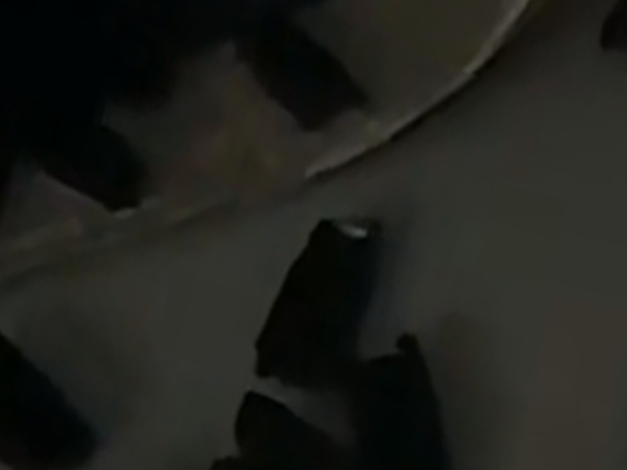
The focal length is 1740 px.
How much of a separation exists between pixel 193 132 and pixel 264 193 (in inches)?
1.92

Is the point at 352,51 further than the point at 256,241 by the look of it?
Yes

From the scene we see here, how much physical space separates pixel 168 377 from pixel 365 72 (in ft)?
0.53

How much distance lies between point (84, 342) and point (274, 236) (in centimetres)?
6.5

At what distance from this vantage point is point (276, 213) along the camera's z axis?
53.0cm

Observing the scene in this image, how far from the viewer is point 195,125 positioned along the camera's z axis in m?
0.58

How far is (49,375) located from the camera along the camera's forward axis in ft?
1.58

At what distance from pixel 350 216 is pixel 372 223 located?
1.1 cm

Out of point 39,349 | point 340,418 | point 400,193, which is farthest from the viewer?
point 400,193

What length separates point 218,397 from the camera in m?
0.46

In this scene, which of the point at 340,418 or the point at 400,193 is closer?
the point at 340,418

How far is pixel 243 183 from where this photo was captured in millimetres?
550

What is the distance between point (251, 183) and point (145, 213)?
34 mm

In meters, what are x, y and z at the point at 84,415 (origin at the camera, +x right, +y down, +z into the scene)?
(-0.060, 0.048, 0.468)

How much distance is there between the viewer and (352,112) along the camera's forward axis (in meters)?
0.58

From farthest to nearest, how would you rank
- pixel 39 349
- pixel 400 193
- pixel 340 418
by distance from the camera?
pixel 400 193, pixel 39 349, pixel 340 418

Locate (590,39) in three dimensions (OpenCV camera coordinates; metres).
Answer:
(0.099, -0.070, 0.616)

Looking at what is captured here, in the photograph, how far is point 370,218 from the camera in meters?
0.52

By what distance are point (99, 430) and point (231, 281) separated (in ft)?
0.21

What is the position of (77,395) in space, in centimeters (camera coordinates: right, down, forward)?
(-6.3, 4.3, 47.4)

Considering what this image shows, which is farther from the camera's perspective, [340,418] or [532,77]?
[532,77]

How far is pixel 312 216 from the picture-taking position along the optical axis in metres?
0.52

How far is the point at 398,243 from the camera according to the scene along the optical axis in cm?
51.2
